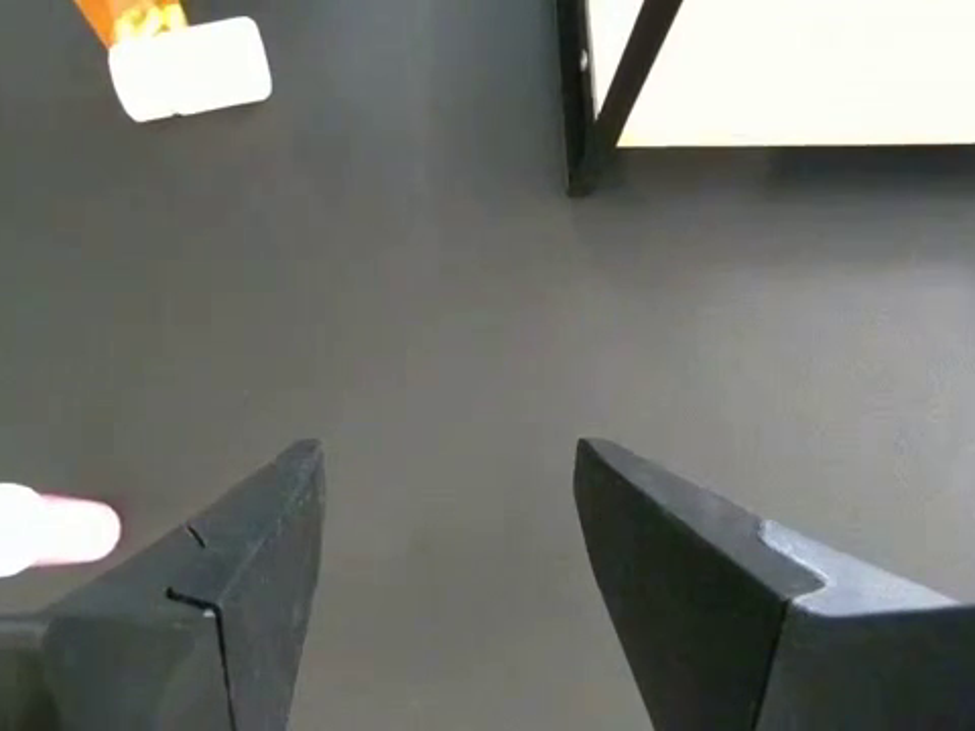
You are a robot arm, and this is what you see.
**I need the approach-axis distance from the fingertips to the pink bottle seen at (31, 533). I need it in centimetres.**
About 6.7 centimetres.

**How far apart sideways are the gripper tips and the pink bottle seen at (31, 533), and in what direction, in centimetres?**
Roughly 12.0 centimetres left.

